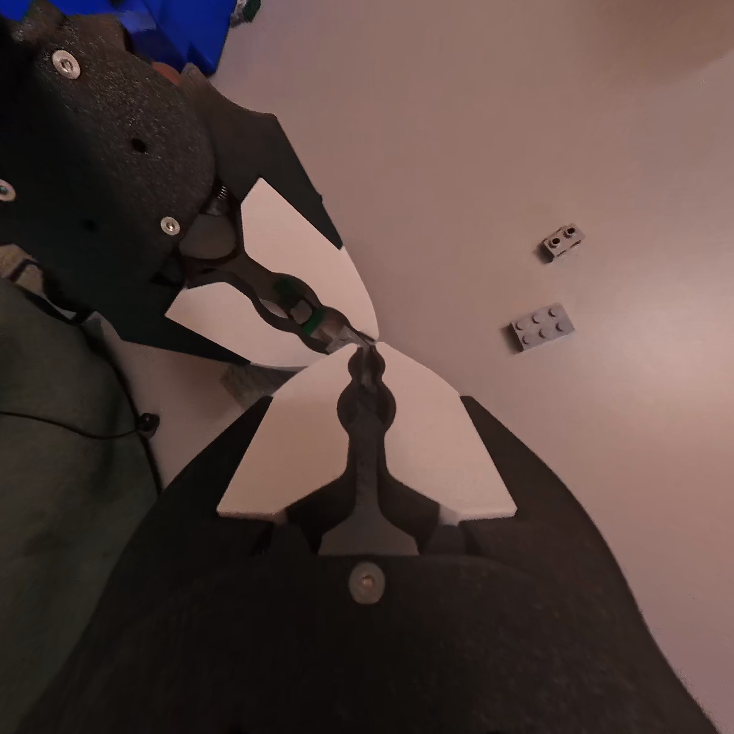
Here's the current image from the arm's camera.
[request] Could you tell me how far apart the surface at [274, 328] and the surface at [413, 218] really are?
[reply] approx. 11.5 cm
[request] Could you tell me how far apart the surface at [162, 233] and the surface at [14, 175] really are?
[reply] approx. 3.7 cm
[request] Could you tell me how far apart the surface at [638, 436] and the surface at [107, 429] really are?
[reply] approx. 33.0 cm
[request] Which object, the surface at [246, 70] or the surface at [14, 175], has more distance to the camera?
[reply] the surface at [246, 70]
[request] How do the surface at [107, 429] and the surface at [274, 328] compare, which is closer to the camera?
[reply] the surface at [274, 328]
